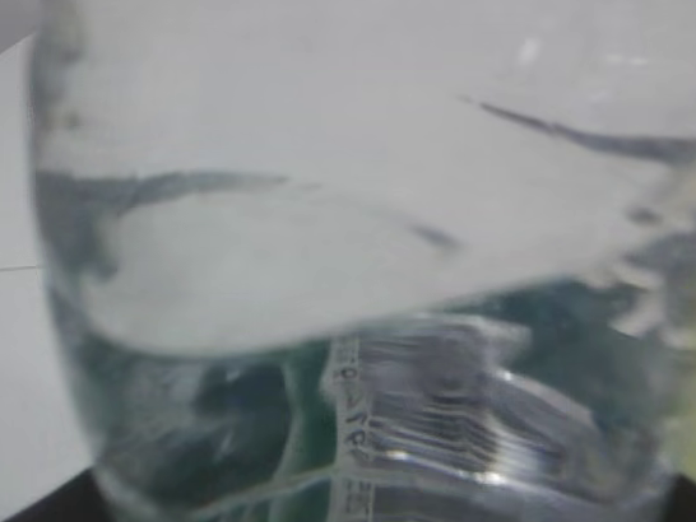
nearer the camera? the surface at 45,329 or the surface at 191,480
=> The surface at 191,480
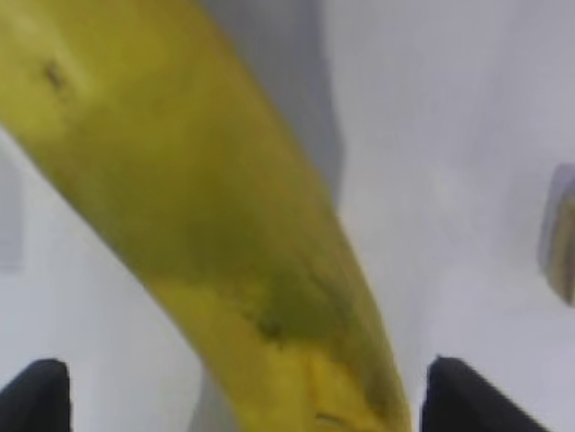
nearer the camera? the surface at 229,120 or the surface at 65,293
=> The surface at 229,120
